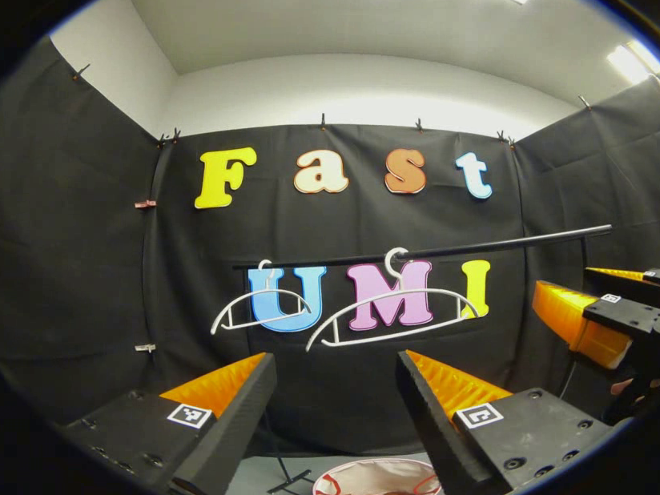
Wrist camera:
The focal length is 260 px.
**camera to the spot at pixel x=272, y=267 longer than camera to the spot at pixel x=437, y=202?**
No

**Tell me how far into the scene the spot at pixel x=263, y=274 sits, measured from the camera.**
About 0.979 m

**How far are the spot at pixel x=303, y=187 and the spot at pixel x=437, y=202 from each other?**
About 0.606 m

**What's the 3D distance the spot at pixel x=263, y=274 to the spot at pixel x=272, y=267?**
About 0.305 m

**How far does the spot at pixel x=440, y=271 lie from the point of view of this shot?**
About 0.999 m

**How far does the camera sit from the spot at pixel x=303, y=187?**
About 1.076 m

**Based on this photo, what's the distance between the spot at pixel x=279, y=294 and the spot at pixel x=513, y=266?**
About 1.079 m

